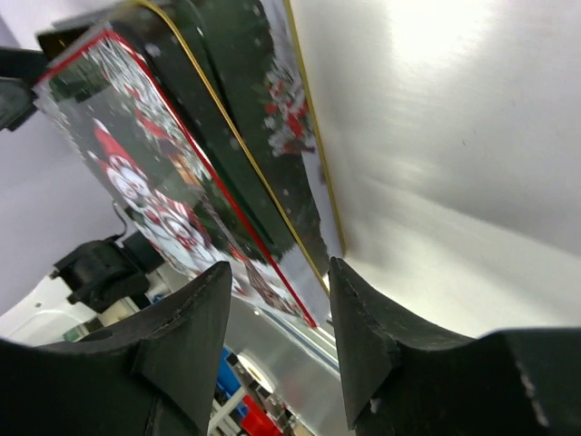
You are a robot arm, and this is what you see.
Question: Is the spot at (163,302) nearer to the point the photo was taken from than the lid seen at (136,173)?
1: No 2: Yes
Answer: 2

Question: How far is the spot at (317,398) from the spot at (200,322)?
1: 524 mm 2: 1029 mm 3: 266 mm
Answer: 1

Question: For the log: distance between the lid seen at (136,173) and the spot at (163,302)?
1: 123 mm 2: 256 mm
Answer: 1

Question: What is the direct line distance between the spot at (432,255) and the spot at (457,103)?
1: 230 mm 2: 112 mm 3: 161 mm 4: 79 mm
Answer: 4

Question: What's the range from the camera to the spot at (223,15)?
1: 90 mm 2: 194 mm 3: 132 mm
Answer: 3

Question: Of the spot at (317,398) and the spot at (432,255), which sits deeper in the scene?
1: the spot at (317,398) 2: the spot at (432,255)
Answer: 1

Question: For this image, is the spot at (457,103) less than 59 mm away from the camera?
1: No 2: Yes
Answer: 1

